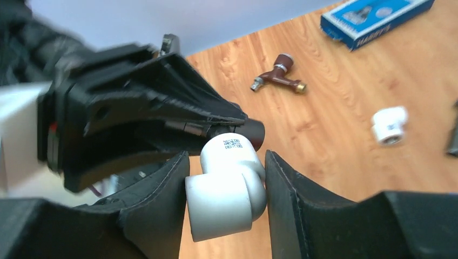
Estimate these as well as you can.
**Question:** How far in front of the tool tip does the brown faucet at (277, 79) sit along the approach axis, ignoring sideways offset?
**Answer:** 309 mm.

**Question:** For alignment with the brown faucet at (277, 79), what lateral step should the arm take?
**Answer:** 112 mm to the right.

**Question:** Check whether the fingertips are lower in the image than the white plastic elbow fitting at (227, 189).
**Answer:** No.

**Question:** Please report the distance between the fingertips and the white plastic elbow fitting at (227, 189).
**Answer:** 40 mm.

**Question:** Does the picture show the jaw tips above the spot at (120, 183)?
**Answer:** Yes.

